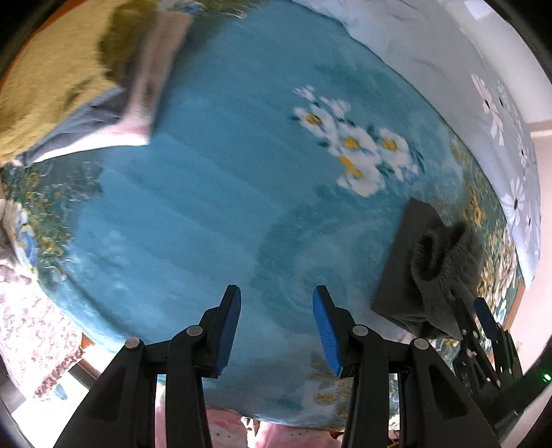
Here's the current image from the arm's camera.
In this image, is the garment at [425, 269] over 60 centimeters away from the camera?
No
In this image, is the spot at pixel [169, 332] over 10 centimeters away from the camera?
Yes
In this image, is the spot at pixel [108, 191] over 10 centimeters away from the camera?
Yes
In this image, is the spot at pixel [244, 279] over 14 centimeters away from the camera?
Yes
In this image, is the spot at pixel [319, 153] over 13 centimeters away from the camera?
Yes
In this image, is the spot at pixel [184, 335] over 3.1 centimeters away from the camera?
Yes
